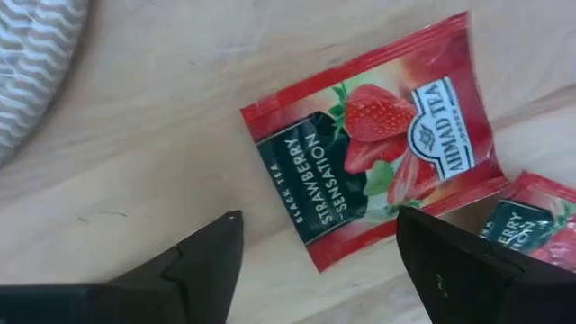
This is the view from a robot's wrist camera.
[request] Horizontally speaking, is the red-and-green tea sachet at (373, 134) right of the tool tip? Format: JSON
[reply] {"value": true}
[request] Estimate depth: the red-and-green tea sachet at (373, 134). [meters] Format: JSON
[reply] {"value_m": 0.100}
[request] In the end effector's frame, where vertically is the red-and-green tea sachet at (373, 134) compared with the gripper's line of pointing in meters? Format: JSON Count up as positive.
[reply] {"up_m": 0.031}
